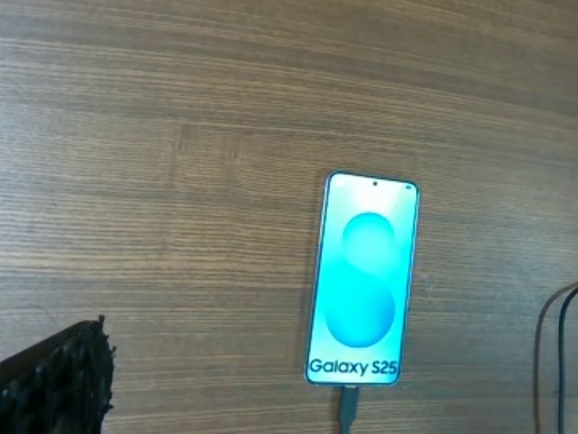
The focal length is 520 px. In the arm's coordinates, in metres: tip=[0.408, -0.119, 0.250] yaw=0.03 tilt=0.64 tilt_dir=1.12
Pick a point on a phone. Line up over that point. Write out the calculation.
Phone: pixel (370, 205)
Going straight down, the gripper lands at: (230, 256)
Gap right in the image: about 0.096 m
Gap up in the image: about 0.035 m
Image right, in the arm's axes = (cos(yaw), sin(yaw)) = (cos(0.03), sin(0.03)) = (1.000, 0.030)
Image up, in the arm's axes = (-sin(yaw), cos(yaw)) = (-0.030, 1.000)
Move = gap right * image right + gap up * image up = 0.096 * (1.000, 0.030) + 0.035 * (-0.030, 1.000) = (0.095, 0.038) m
New position = tip + move = (0.408, -0.119) + (0.095, 0.038) = (0.503, -0.081) m
Distance to move = sqrt(0.095^2 + 0.038^2) = 0.102 m
Lined up before moving (within 0.02 m)? 0.102 >= 0.02, so no
